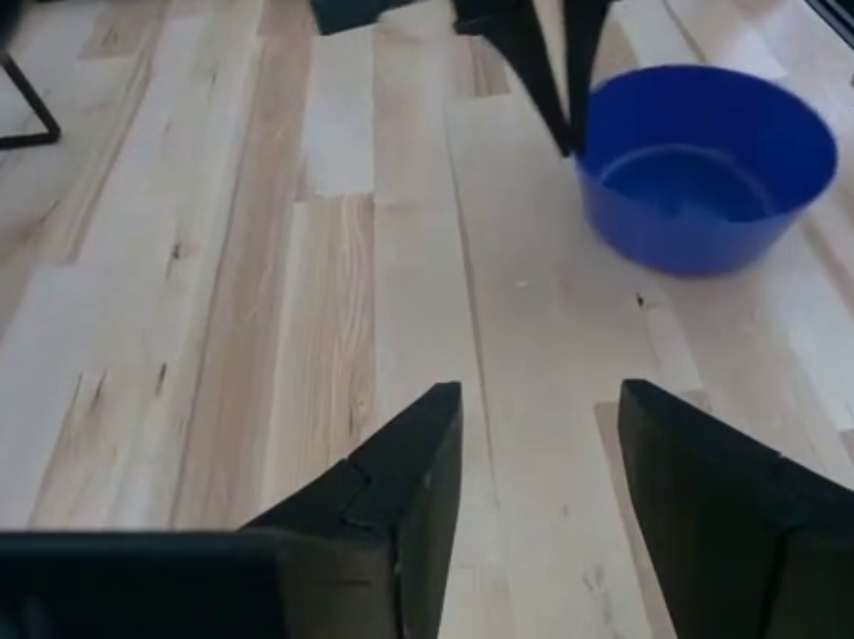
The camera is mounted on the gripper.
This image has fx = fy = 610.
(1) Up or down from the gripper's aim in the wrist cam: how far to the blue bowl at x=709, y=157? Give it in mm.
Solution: up: 18
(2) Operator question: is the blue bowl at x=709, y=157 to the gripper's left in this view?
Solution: no
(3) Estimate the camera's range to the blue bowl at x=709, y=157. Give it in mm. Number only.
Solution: 337
